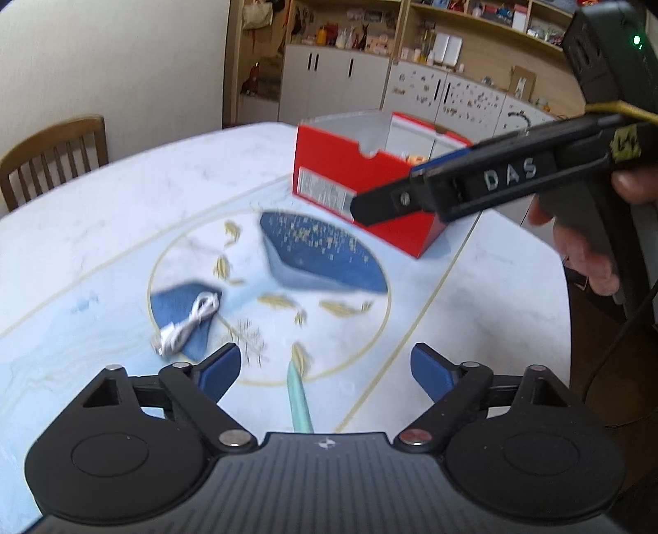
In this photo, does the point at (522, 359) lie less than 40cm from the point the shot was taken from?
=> yes
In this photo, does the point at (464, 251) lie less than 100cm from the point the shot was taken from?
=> yes
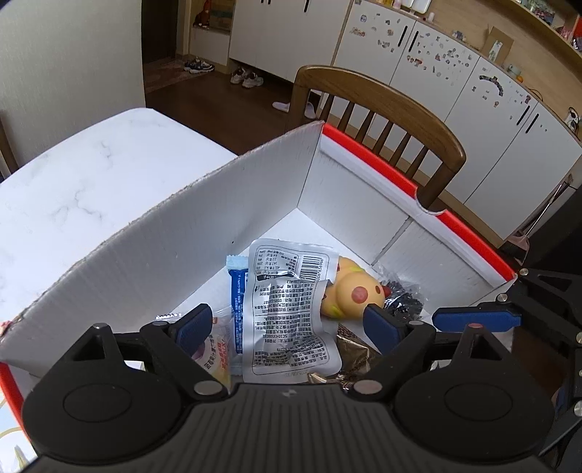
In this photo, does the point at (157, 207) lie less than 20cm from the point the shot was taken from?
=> yes
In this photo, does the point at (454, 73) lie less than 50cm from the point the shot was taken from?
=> no
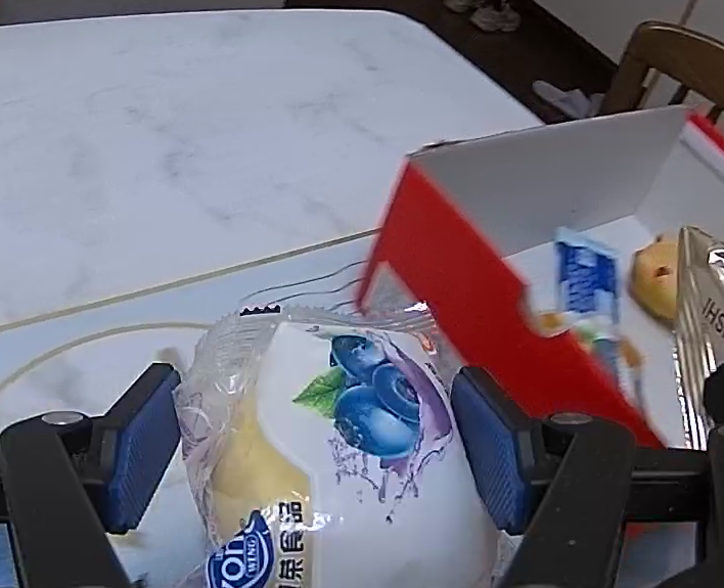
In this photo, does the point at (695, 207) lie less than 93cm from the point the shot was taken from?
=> yes
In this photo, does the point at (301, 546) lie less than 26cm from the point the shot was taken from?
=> yes
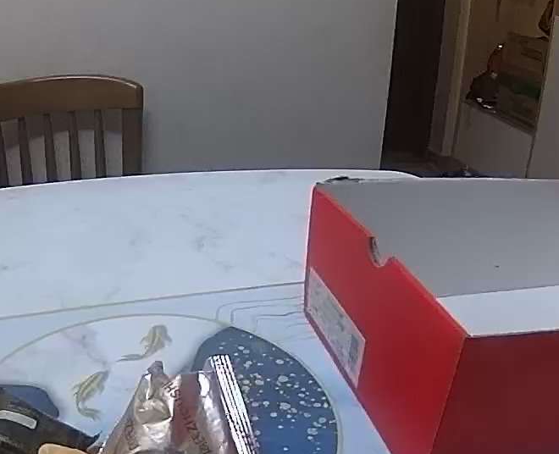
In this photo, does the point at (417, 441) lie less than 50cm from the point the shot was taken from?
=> yes
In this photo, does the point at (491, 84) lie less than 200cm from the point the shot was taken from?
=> no
